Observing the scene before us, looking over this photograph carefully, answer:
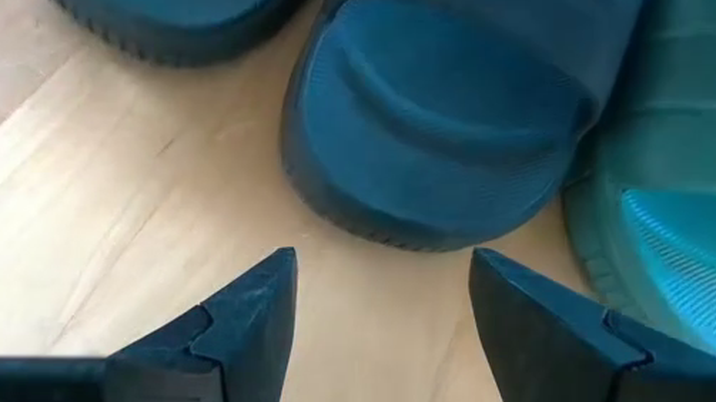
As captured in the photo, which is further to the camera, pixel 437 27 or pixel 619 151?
pixel 619 151

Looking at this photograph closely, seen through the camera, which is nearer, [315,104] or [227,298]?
[227,298]

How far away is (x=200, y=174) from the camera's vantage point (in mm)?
128

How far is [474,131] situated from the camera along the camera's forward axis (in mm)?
127

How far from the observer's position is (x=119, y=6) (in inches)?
4.42

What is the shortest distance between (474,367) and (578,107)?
0.265 feet

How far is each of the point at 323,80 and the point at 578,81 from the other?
0.07 m

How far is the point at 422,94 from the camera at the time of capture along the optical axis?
0.406ft

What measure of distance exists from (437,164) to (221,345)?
8.0 cm

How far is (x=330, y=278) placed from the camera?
0.13m

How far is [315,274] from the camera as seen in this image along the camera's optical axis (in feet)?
0.43

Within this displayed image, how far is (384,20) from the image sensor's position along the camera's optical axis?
0.12 m

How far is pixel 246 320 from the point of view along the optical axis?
7.0 cm

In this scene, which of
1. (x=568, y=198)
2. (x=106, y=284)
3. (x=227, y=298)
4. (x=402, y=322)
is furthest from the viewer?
(x=568, y=198)

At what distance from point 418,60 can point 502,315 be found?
0.232 ft

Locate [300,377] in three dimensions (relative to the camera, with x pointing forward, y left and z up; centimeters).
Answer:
(12.2, 1.5, -4.6)

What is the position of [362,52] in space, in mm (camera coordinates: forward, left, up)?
(121, -1, 40)

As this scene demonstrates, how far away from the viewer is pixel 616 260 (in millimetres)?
151

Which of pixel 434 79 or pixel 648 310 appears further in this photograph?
pixel 648 310

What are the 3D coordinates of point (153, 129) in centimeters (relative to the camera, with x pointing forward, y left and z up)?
(12.7, 5.8, 2.0)

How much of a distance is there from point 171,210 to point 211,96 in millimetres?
37

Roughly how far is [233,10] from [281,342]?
88 mm

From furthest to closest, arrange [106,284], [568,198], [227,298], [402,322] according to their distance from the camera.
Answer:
[568,198] > [402,322] > [106,284] > [227,298]
